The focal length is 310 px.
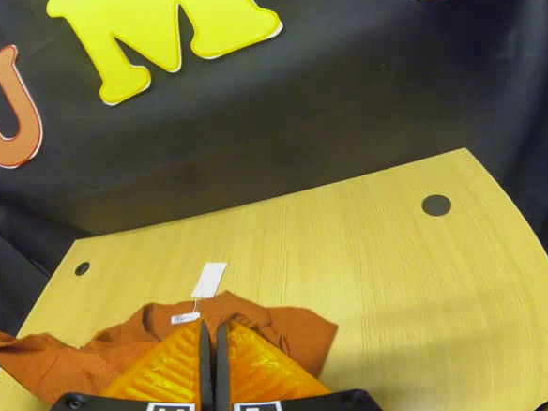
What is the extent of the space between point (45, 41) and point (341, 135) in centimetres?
62.4

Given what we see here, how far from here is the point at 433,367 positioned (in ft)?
1.00

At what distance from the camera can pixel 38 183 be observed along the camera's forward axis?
57.8 cm

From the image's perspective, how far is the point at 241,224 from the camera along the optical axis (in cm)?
66.9

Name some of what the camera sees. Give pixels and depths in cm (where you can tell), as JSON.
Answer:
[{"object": "sleeve", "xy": [4, 342]}, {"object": "garment", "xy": [80, 360]}, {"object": "table", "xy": [435, 315], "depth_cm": 36.7}]

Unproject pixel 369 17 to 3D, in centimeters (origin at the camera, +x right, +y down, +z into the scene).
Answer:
(16.8, -32.2, 36.7)

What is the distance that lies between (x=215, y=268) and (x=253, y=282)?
99mm

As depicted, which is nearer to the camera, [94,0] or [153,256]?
[94,0]

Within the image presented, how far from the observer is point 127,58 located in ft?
1.39

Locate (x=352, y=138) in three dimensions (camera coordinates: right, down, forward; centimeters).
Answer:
(14.7, -13.6, 52.7)

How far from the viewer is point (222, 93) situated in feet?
1.53

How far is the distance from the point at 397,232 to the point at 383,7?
1.401 feet

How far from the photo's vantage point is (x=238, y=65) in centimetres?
43.3

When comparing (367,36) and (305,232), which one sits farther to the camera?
(305,232)

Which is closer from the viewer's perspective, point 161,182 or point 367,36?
point 367,36

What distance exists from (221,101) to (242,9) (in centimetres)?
18.4

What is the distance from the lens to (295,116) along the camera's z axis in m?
0.50

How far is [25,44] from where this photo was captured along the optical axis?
0.37 metres
